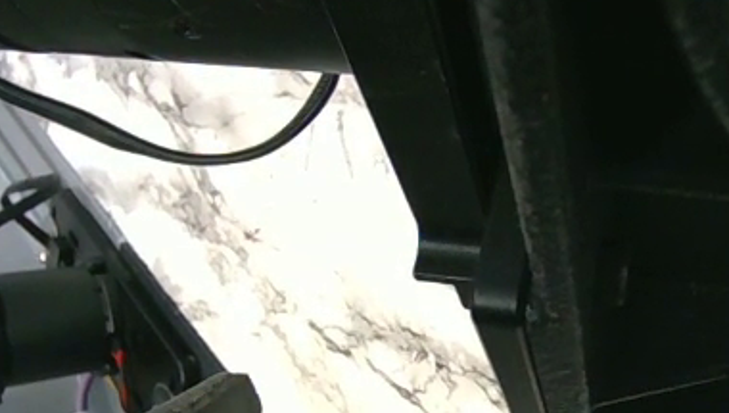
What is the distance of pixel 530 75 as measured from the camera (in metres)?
0.045

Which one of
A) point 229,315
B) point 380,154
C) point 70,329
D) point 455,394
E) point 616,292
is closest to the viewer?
point 616,292

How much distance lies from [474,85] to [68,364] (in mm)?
444

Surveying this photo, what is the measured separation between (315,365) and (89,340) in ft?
0.618

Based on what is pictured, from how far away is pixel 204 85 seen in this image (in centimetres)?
41.1

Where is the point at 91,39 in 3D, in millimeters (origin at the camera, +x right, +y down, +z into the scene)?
(-33, -20, 113)

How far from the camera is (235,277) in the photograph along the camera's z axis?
40.3 centimetres

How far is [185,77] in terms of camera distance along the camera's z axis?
426mm

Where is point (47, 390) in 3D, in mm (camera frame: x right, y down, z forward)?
(-230, 138, 659)

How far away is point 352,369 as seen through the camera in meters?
0.329

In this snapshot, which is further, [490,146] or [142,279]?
[142,279]

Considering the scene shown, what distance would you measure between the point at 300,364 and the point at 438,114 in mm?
286

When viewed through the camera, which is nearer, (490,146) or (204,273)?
(490,146)

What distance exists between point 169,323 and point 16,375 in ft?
0.267

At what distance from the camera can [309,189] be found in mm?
345

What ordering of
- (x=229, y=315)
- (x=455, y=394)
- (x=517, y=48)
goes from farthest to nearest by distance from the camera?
(x=229, y=315), (x=455, y=394), (x=517, y=48)

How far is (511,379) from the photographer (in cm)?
8.7

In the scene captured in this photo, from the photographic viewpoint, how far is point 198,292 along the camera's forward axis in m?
0.434

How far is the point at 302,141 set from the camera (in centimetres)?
34.5

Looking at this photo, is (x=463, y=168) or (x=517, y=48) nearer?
(x=517, y=48)

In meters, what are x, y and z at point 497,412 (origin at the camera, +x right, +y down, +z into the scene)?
(0.043, 0.066, 0.262)

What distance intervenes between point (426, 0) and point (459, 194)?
3.1 cm

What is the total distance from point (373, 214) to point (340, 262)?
0.030m
